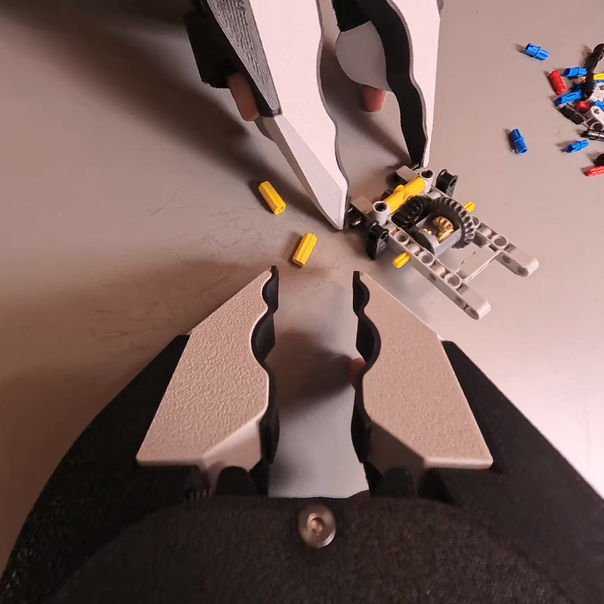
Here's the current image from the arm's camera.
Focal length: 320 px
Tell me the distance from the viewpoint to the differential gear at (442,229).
Depth: 14.9 cm.
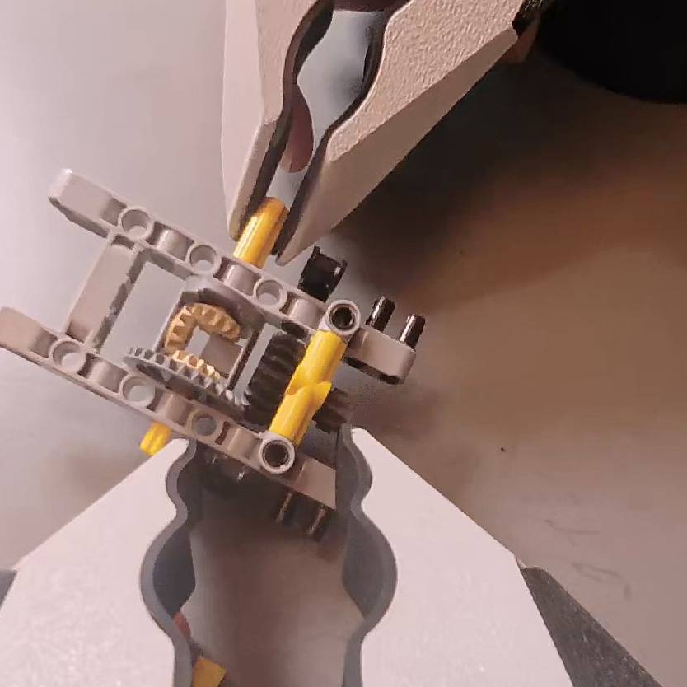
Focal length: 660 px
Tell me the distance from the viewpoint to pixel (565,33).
Depth: 25.9 cm.
